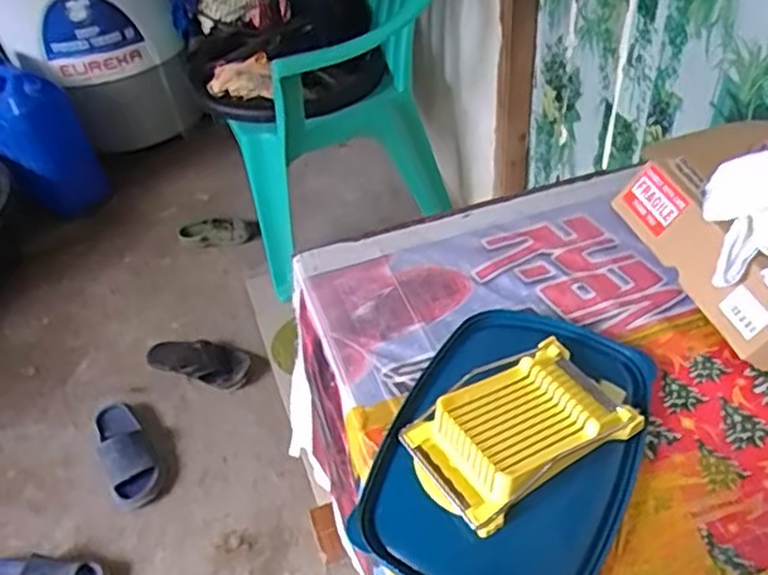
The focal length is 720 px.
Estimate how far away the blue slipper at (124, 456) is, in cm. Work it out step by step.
Edges: (109, 404), (146, 505)
Physical size across the view ≈ 22.5 cm
Size in the image = √((146 - 109)² + (505 - 404)²) = 108 px
Depth = focal length × physical size / size in the image = 720 × 22.5 / 108 = 150.0 cm
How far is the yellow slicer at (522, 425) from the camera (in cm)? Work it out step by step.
Edges: (435, 501), (609, 381)
Physical size across the view ≈ 19.2 cm
Size in the image = √((609 - 435)² + (501 - 381)²) = 211 px
Depth = focal length × physical size / size in the image = 720 × 19.2 / 211 = 65.5 cm
